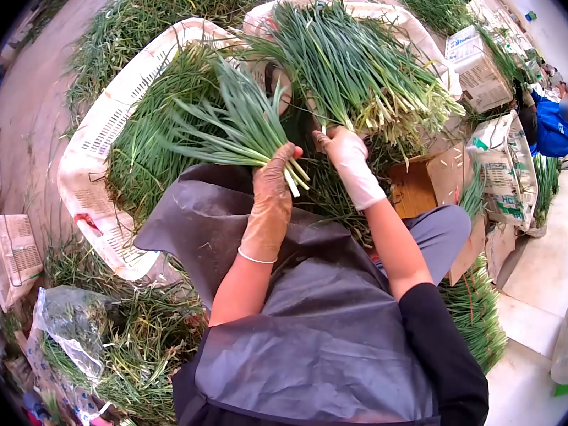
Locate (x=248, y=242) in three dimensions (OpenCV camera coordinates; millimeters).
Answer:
(-55, 46, 336)

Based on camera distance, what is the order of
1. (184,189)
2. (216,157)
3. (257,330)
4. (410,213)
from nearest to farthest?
(257,330), (184,189), (216,157), (410,213)

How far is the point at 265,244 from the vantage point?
1.108ft

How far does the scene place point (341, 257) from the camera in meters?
0.471

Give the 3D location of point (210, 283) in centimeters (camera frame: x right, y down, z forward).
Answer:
(-13.4, 12.7, 36.5)

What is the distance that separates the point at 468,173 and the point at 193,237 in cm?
91.2

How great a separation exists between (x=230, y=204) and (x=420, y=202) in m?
0.723

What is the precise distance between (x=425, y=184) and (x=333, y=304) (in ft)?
2.020

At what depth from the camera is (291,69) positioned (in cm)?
43.0

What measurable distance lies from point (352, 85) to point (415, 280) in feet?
1.406

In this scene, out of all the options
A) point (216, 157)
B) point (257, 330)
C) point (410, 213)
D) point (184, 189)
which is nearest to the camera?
point (257, 330)

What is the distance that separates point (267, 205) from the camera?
324mm

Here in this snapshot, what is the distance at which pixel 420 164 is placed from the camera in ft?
2.142

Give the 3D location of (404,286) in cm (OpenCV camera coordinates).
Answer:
(21.0, 12.9, 32.5)

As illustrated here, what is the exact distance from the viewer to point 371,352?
7.49 inches

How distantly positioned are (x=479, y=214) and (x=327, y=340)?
853 millimetres

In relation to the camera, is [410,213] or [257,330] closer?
[257,330]

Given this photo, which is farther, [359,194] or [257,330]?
[359,194]

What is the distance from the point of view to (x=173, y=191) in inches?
12.22

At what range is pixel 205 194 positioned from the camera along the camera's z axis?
1.086 feet

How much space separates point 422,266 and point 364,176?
20.5cm

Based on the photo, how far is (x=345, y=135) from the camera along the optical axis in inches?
15.27
